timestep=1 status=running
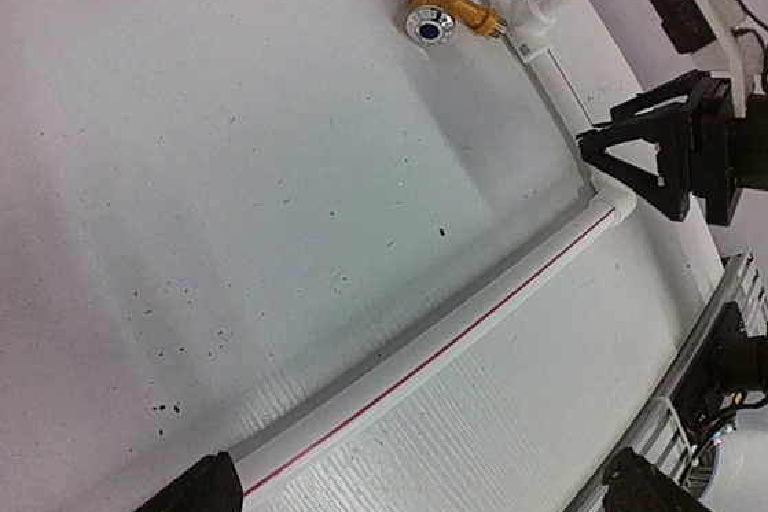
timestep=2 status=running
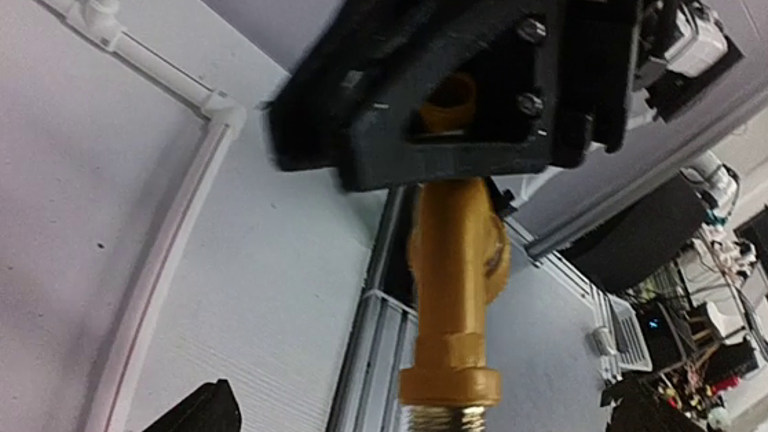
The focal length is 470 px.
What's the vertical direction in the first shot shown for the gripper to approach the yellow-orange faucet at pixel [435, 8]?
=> up
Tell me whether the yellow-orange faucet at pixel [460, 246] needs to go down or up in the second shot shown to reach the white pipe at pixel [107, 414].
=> down
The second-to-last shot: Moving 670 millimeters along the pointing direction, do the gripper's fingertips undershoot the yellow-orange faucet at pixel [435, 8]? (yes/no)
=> no
